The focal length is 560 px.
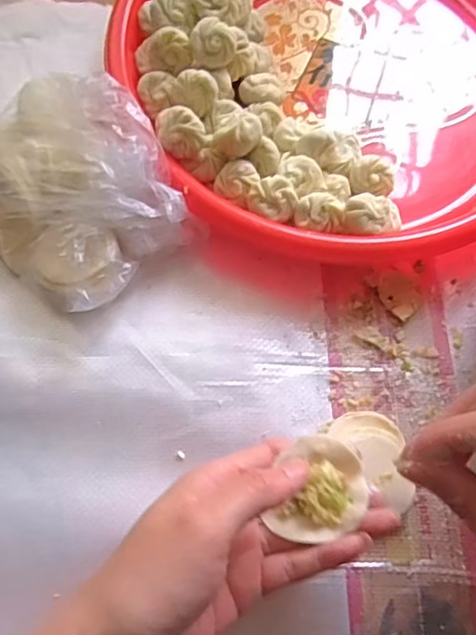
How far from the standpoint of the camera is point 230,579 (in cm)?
23.9

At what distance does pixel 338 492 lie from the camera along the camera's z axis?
0.835 feet

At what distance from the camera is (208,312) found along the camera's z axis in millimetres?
343

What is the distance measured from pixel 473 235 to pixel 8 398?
276 mm

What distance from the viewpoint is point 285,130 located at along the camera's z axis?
376mm

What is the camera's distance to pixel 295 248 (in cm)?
33.5

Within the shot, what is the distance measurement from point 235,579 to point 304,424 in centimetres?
10.3

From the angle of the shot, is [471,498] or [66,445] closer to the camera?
[471,498]

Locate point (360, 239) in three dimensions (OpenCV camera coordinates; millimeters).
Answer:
(70, -42, 332)

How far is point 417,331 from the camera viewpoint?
34.0 centimetres

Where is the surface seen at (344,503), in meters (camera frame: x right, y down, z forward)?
(0.050, 0.089, 0.254)

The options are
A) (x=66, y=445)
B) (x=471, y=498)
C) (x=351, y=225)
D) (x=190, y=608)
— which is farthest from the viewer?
(x=351, y=225)

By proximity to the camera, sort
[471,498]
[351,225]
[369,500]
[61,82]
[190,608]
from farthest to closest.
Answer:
[61,82] → [351,225] → [369,500] → [471,498] → [190,608]

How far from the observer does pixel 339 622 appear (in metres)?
0.271

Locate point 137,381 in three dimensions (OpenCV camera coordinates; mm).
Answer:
(-59, 38, 320)

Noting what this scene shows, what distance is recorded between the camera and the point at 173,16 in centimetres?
38.4

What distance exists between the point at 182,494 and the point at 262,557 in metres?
0.056

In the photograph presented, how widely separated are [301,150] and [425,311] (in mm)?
124

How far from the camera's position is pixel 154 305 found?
346 mm

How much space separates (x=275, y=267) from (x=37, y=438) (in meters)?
0.176

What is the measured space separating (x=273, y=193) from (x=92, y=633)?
0.814ft

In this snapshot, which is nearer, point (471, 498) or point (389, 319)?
point (471, 498)

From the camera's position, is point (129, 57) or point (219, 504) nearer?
point (219, 504)
